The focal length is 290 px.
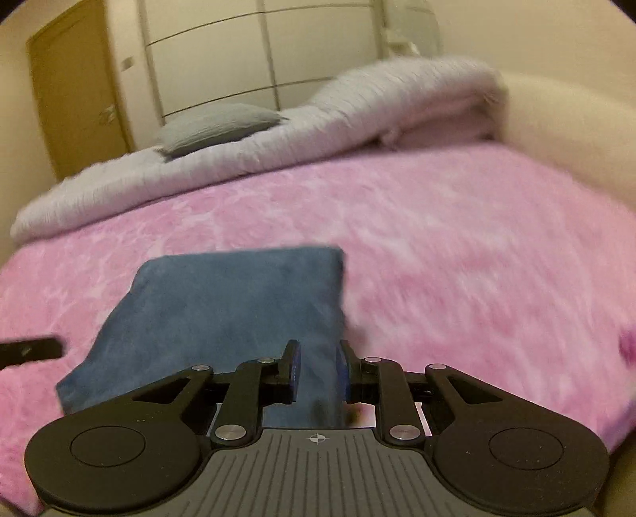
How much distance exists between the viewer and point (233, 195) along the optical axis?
0.650 meters

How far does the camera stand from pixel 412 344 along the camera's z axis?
25.2 cm

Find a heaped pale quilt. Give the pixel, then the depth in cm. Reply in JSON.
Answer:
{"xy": [278, 135], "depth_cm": 70.8}

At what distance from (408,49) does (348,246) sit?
5.337 ft

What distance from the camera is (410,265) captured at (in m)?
0.356

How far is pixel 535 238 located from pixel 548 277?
10.1 cm

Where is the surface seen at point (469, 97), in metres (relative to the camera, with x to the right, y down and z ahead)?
(0.468, -0.527, 0.689)

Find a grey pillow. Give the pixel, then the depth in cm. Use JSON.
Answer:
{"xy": [215, 127], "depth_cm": 75.0}

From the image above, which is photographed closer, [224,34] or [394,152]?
[394,152]

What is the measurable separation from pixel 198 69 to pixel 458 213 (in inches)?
77.60

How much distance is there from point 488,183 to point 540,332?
1.371 feet

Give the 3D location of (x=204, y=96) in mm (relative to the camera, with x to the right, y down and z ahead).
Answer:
(-766, -1213, 1676)

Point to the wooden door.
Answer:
(76, 88)

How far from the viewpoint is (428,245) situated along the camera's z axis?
387 mm

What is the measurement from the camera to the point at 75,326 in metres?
0.355

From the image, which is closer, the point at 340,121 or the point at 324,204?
the point at 324,204

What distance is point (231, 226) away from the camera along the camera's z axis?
529 mm

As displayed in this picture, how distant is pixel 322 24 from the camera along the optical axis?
1.500 meters

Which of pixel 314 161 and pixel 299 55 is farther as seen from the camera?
pixel 299 55

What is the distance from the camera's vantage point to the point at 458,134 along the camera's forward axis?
29.61 inches
